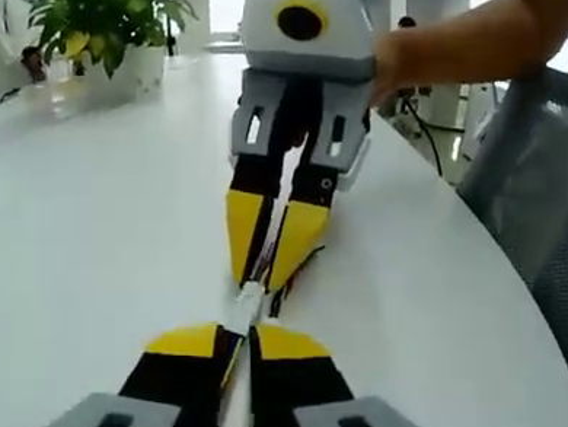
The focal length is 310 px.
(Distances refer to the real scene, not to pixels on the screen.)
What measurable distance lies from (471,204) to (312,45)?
25.0 centimetres

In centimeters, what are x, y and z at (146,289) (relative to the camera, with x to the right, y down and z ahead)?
(-8.2, 4.8, 17.0)

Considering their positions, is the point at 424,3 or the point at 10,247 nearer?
the point at 10,247

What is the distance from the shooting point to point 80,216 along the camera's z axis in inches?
8.73

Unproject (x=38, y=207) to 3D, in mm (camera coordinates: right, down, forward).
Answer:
(-230, 1, 224)

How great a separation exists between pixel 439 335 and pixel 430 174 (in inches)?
9.24

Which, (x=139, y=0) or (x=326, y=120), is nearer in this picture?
(x=326, y=120)

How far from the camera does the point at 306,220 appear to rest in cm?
15.1

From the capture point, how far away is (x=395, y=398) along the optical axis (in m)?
0.122

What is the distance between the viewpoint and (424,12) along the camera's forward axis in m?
3.882

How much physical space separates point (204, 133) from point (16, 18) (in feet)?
3.973

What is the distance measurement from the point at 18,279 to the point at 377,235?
269 mm

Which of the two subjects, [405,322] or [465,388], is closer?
[465,388]

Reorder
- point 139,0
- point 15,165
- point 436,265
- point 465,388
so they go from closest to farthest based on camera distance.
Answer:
point 465,388 → point 436,265 → point 15,165 → point 139,0

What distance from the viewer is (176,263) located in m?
0.192

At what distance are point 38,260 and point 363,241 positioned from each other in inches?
9.56

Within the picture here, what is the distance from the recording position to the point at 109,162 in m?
0.314

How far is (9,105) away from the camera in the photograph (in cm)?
64.2

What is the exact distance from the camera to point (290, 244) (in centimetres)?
15.0

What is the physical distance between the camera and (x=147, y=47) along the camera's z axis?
0.534 m

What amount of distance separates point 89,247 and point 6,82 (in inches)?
49.63

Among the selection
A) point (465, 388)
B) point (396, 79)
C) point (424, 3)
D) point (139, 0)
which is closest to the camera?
point (465, 388)

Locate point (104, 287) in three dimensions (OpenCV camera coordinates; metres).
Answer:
(-0.109, 0.049, 0.164)
